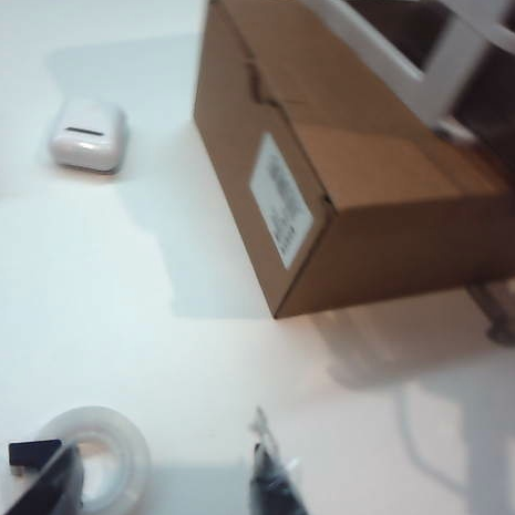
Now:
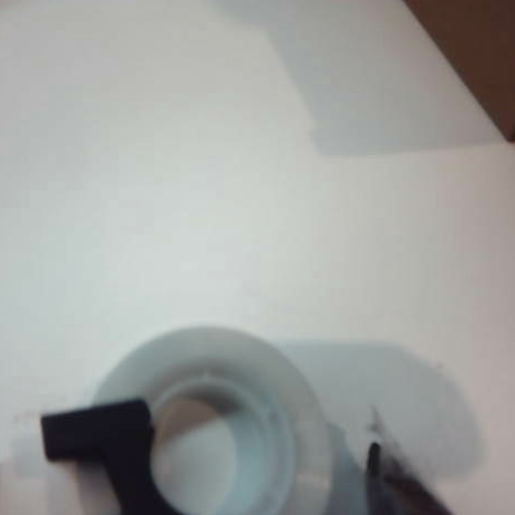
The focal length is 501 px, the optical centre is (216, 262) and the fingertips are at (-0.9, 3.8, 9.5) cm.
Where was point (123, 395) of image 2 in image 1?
[50, 438]
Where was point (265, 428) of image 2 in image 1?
[117, 459]
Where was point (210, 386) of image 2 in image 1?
[94, 437]
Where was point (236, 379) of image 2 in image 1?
[107, 434]
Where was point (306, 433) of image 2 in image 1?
[136, 463]
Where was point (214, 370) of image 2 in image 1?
[96, 429]
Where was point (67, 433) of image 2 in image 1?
[21, 452]
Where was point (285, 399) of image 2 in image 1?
[130, 446]
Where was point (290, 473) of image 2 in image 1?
[124, 481]
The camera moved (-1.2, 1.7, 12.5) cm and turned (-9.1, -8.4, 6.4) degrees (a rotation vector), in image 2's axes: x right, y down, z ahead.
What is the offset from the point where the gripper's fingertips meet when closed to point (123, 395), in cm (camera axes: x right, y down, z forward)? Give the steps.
In image 1: (50, 438)
Lens distortion: small
With the camera's turn undone = (50, 438) rotated by (9.1, 8.4, -6.4) degrees = (148, 360)
Parallax in y = 360 − 395 = -35 px
Pixels from centre = 360 − 262 = 98 px
Depth = (focal length × move down − pixels from centre × move ahead) ÷ parallax = (501 × 1.7 − 98 × 12.5) ÷ (-35) = (851.7 − 1225) ÷ (-35) = -373.3 ÷ (-35) = 10.7 cm
Right of the camera = (x − centre x) × depth ÷ focal length = (123 − 216) × 10.7 ÷ 501 = -2.0 cm
Down from the camera = (y − centre y) × depth ÷ focal length = (395 − 262) × 10.7 ÷ 501 = 2.8 cm
Offset = (right, down, depth) − fingertips = (-2.0, 2.8, 10.7) − (-0.9, 3.8, 9.5) = (-1.1, -1.0, 1.2) cm
Between the fingers? maybe
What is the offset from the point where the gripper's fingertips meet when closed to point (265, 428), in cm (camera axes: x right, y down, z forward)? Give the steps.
In image 1: (117, 459)
Lens distortion: small
With the camera's turn undone = (117, 459) rotated by (9.1, 8.4, -6.4) degrees = (211, 375)
Parallax in x = 211 − 265 = -54 px
Pixels from centre = 211 − 216 = -5 px
Depth = (focal length × move right − pixels from centre × move ahead) ÷ parallax = (501 × (-1.2) − (-5) × 12.5) ÷ (-54) = (-601.2 − (-62.5)) ÷ (-54) = -538.7 ÷ (-54) = 10.0 cm
Right of the camera = (x − centre x) × depth ÷ focal length = (265 − 216) × 10.0 ÷ 501 = 1.0 cm
Down from the camera = (y − centre y) × depth ÷ focal length = (428 − 262) × 10.0 ÷ 501 = 3.3 cm
Offset = (right, down, depth) − fingertips = (1.0, 3.3, 10.0) − (-0.9, 3.8, 9.5) = (1.9, -0.5, 0.5) cm
Between the fingers? maybe
